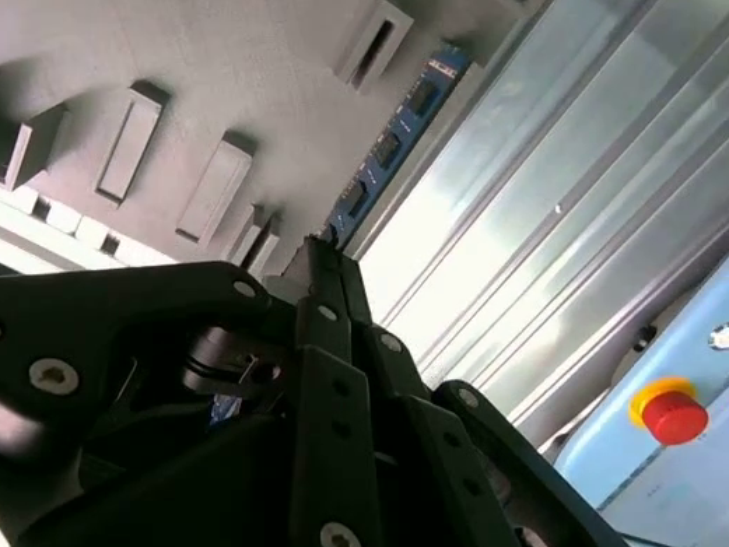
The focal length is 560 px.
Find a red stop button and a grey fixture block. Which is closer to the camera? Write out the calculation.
Red stop button: pixel (673, 416), depth ≈ 29.2 cm
Grey fixture block: pixel (149, 98), depth ≈ 24.8 cm
Comparison: 24.8 < 29.2
Closer: grey fixture block
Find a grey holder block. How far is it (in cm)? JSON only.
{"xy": [2, 150], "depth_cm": 25.7}
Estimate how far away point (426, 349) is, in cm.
34.0
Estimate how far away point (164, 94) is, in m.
0.26
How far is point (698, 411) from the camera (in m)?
0.29
